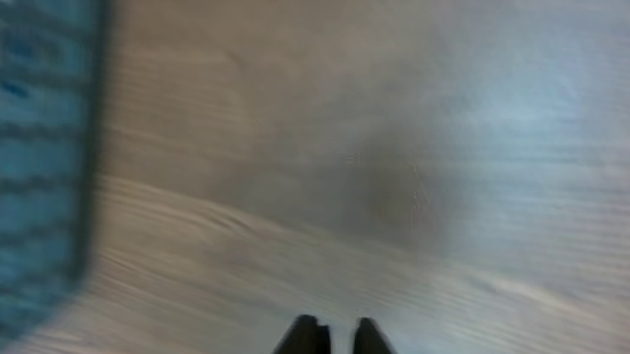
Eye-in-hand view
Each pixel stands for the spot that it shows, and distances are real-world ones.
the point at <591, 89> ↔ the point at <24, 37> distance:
0.378 m
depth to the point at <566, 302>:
0.283 m
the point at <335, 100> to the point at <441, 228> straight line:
0.126 m
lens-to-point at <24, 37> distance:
0.277 m
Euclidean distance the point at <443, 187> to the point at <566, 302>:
0.121 m
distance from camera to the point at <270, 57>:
0.327 m
